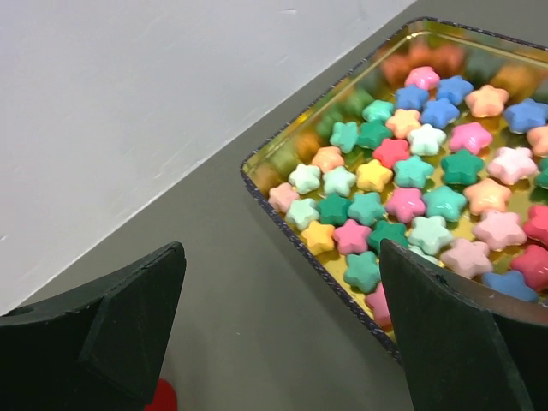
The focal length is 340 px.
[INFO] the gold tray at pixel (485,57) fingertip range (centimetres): 19.1
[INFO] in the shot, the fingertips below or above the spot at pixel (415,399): above
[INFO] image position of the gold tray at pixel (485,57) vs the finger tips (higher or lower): higher
